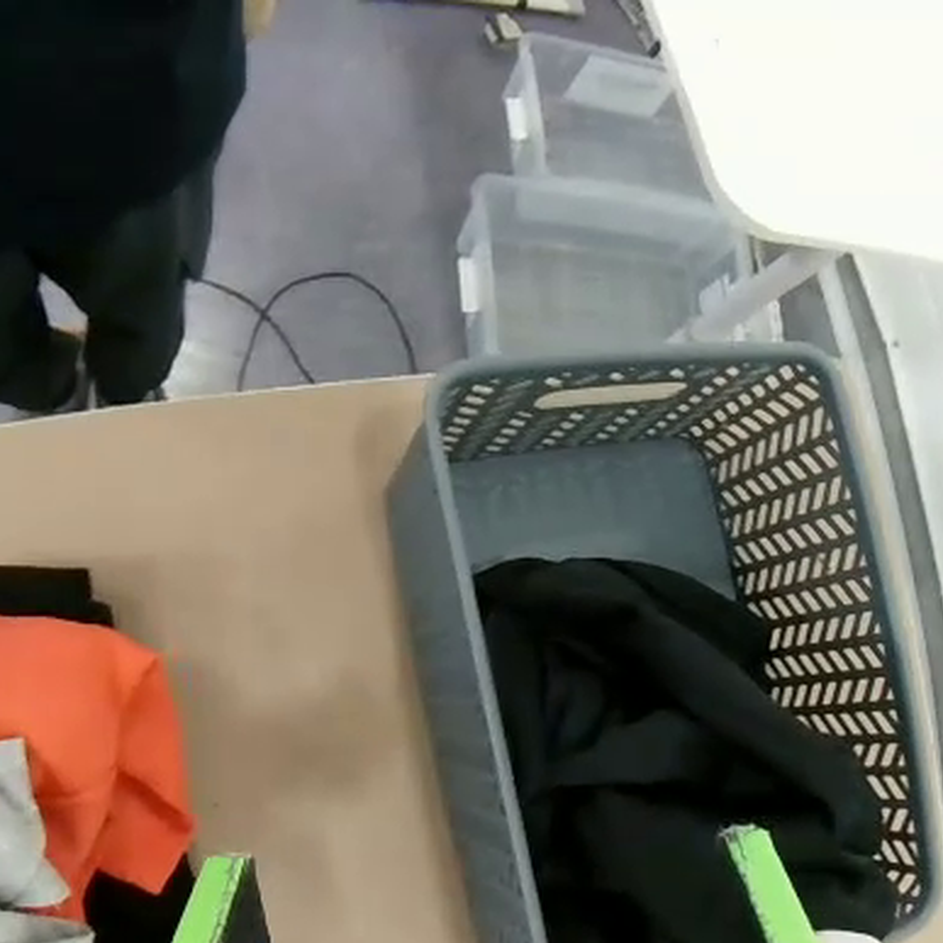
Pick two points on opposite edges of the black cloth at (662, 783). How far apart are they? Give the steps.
True size ≈ 13.0 cm
Edge pixels: (521, 814), (845, 745)
Size in pixels = √((845 - 521)² + (814 - 745)²) = 331 px
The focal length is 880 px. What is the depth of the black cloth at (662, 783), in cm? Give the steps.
Distance from the camera = focal length × true size / size in pixels = 880 × 13.0 / 331 = 34.6 cm
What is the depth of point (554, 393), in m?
0.401
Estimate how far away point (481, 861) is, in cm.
39.6
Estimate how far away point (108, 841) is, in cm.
35.6
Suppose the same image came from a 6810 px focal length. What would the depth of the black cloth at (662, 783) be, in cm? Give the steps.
Distance from the camera = focal length × true size / size in pixels = 6810 × 13.0 / 331 = 267.5 cm
